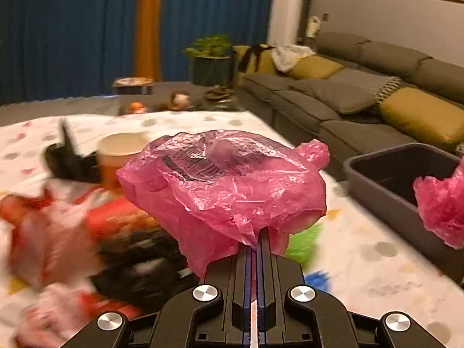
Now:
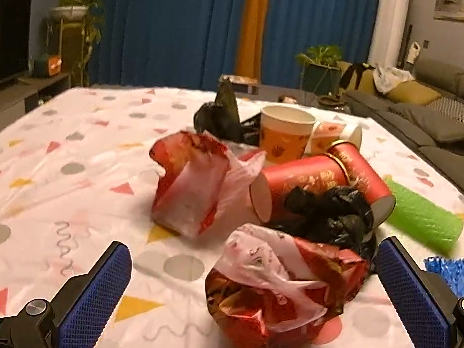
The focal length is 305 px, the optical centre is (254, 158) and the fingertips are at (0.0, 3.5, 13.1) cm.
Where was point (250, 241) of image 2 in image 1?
[48, 304]
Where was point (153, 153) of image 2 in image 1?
[0, 212]
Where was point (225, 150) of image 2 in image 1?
[49, 203]
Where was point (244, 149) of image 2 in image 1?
[83, 188]
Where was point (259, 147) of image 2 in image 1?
[100, 182]
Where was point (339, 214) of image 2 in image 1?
[136, 263]
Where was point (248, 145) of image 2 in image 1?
[89, 182]
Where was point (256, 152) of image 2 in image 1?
[93, 190]
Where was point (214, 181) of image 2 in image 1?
[43, 236]
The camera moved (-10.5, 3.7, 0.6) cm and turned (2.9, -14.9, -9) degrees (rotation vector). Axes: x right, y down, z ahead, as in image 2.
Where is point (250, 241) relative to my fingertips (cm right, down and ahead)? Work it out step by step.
In image 1: (48, 304)
Lens distortion: too large to triangulate
Depth ≈ 17.5 cm
Right of the camera = (x − centre x) × depth / focal length = (250 − 254) × 17.5 / 305 = -0.2 cm
Down from the camera = (y − centre y) × depth / focal length = (241 − 158) × 17.5 / 305 = 4.8 cm
Offset = (right, down, depth) − fingertips = (-0.2, 4.8, 17.5) − (0.0, 3.5, 13.1) = (-0.2, 1.3, 4.4) cm
If I closed now, would that point be between the fingertips? no
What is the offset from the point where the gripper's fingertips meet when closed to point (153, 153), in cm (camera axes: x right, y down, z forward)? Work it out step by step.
In image 1: (0, 212)
Lens distortion: too large to triangulate
Depth ≈ 28.2 cm
Right of the camera ≈ -9.7 cm
Down from the camera ≈ -0.6 cm
Offset = (right, down, depth) − fingertips = (-9.7, -0.6, 28.2) − (0.0, 3.5, 13.1) = (-9.7, -4.1, 15.1) cm
If I closed now, would that point be between the fingertips? no
